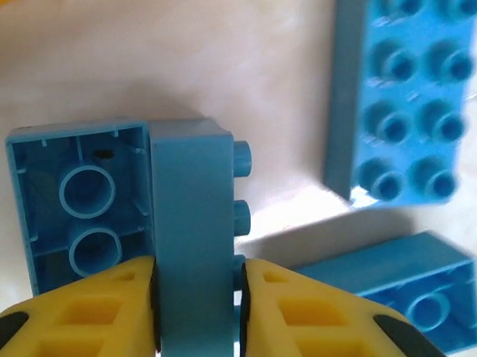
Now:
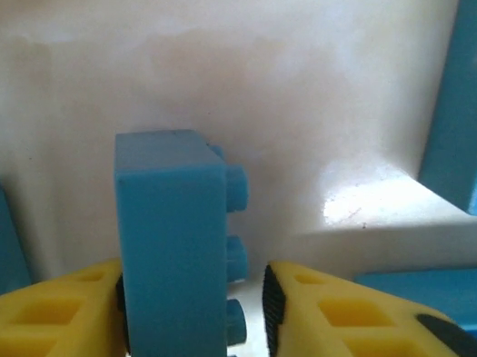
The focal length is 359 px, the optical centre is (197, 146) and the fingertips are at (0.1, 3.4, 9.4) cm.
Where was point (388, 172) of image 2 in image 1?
[299, 180]
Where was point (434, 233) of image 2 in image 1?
[332, 226]
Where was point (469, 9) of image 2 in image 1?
[339, 57]
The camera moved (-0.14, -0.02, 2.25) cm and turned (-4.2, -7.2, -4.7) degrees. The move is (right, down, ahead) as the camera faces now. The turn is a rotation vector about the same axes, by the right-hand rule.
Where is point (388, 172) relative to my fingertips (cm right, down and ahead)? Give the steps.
In image 1: (299, 180)
Lens distortion: small
Without the rotation = (299, 180) rotated by (4.2, 7.2, 4.7) degrees = (347, 165)
Parallax in x = 347 - 388 = -41 px
Pixels from centre = 347 - 197 = 150 px
Depth = (focal length × move right - pixels from centre × move ahead) / parallax = (359 × (-0.14) - 150 × 2.25) / (-41) = (-50.26 - 337.5) / (-41) = -387.76 / (-41) = 9.5 cm
Right of the camera = (x - centre x) × depth / focal length = (388 - 197) × 9.5 / 359 = 5.1 cm
Down from the camera = (y - centre y) × depth / focal length = (172 - 146) × 9.5 / 359 = 0.7 cm
From the fingertips = (right, down, depth) - fingertips = (5.1, 0.7, 9.5) - (0.1, 3.4, 9.4) = (5.0, -2.7, 0.1) cm
Between the fingers? no
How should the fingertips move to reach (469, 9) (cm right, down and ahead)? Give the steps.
In image 1: (339, 57)
Lens distortion: small
Without the rotation = (339, 57) rotated by (4.2, 7.2, 4.7) degrees = (407, 37)
Parallax in x = 407 - 469 = -62 px
Pixels from centre = 407 - 197 = 210 px
Depth = (focal length × move right - pixels from centre × move ahead) / parallax = (359 × (-0.14) - 210 × 2.25) / (-62) = (-50.26 - 472.5) / (-62) = -522.76 / (-62) = 8.4 cm
Right of the camera = (x - centre x) × depth / focal length = (469 - 197) × 8.4 / 359 = 6.4 cm
Down from the camera = (y - centre y) × depth / focal length = (9 - 146) × 8.4 / 359 = -3.2 cm
From the fingertips = (right, down, depth) - fingertips = (6.4, -3.2, 8.4) - (0.1, 3.4, 9.4) = (6.3, -6.6, -1.0) cm
Between the fingers? no
